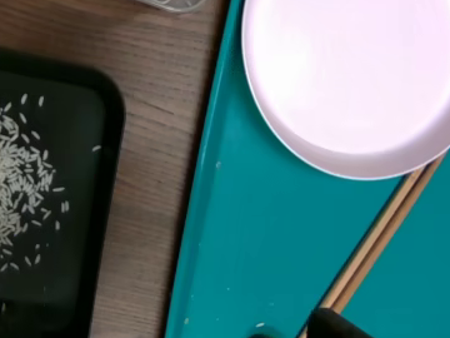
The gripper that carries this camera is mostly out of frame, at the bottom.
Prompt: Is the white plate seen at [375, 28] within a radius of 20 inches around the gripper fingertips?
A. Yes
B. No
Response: A.

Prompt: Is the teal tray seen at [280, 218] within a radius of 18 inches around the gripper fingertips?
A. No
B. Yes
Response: B.

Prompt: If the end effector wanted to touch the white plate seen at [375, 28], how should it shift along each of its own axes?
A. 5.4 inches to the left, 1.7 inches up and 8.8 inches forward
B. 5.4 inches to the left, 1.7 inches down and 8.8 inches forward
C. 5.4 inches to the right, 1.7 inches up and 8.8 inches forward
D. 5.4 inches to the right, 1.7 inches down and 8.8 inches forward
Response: C.

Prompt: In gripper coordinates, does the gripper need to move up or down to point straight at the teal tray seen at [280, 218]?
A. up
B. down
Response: B.

